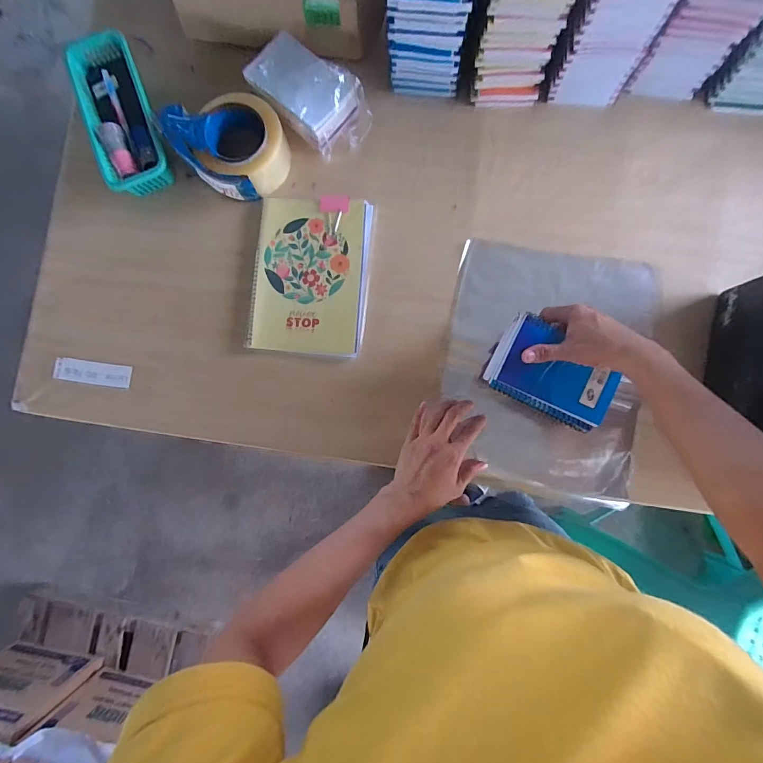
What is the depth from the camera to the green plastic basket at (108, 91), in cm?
55.3
